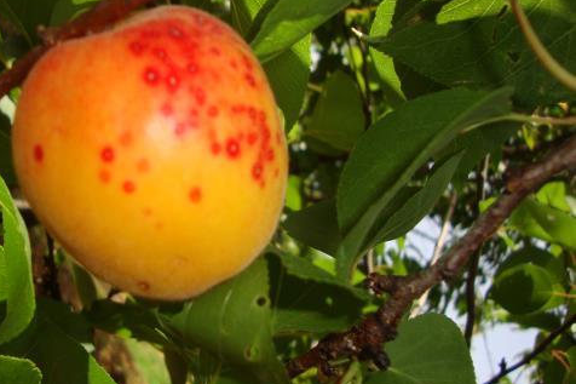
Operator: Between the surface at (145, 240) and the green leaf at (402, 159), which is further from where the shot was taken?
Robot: the green leaf at (402, 159)
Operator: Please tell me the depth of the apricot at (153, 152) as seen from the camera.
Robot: 18cm
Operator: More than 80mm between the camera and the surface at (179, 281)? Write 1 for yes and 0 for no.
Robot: 1
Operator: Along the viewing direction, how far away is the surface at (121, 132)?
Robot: 18cm
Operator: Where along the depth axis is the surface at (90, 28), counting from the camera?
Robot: 19cm
